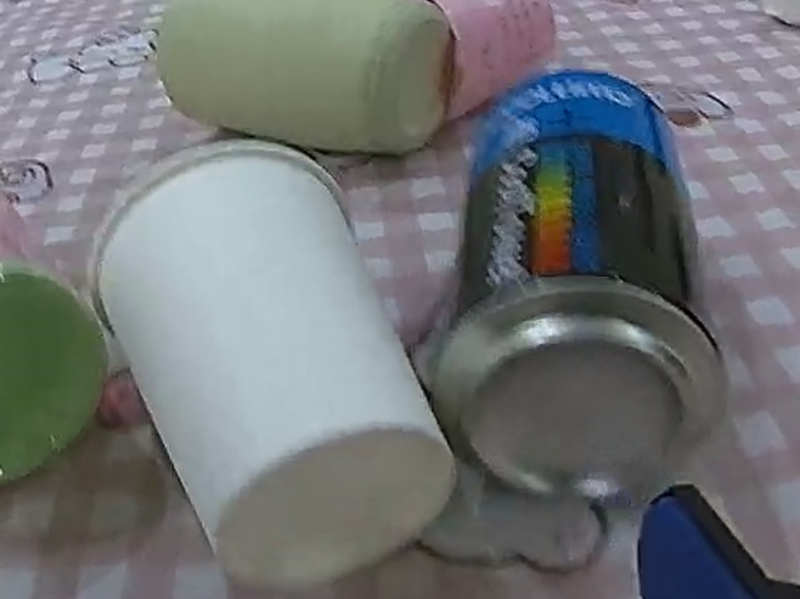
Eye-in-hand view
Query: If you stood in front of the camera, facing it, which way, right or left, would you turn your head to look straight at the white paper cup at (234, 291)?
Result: Right
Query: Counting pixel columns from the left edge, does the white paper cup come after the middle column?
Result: No
